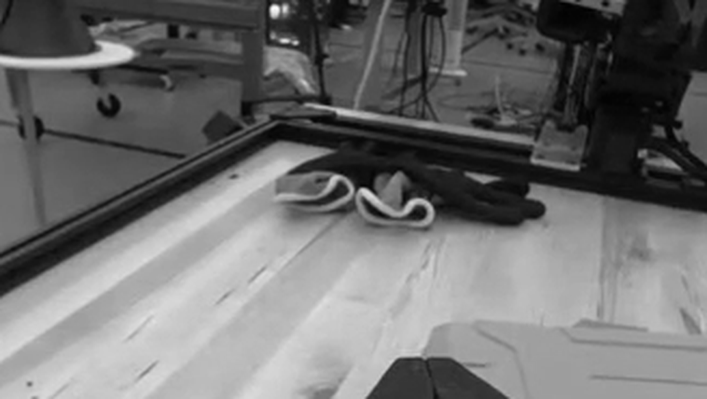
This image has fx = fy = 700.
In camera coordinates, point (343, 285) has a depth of 0.487 m.
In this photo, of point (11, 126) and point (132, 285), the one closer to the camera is point (132, 285).
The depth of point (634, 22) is 0.633 m.
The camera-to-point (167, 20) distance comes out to 3.182 m.
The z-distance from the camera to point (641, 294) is 0.503 m.
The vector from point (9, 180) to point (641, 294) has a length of 3.069 m.
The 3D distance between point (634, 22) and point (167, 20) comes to 2.832 m.
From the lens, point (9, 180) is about 3.059 m away.
